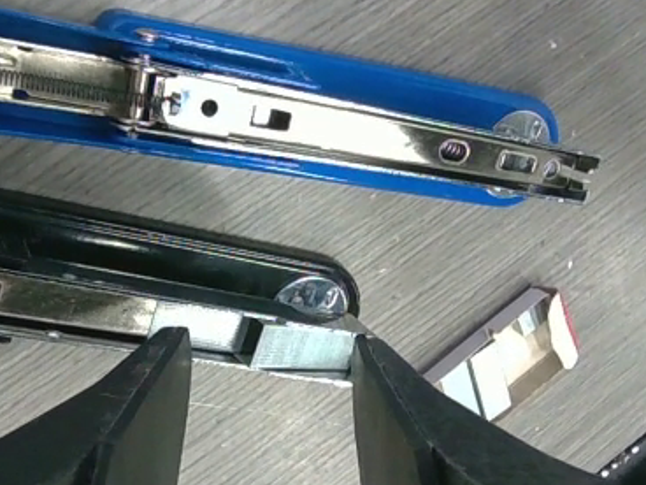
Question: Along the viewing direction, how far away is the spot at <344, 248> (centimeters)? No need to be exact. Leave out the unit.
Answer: 22

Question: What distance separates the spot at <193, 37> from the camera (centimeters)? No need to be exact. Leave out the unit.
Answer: 16

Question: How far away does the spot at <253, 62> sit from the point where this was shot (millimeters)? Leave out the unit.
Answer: 172

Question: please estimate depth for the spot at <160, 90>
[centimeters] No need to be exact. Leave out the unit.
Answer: 15

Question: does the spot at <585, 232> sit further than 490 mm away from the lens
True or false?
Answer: false

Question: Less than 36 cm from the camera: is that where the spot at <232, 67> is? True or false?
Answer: true

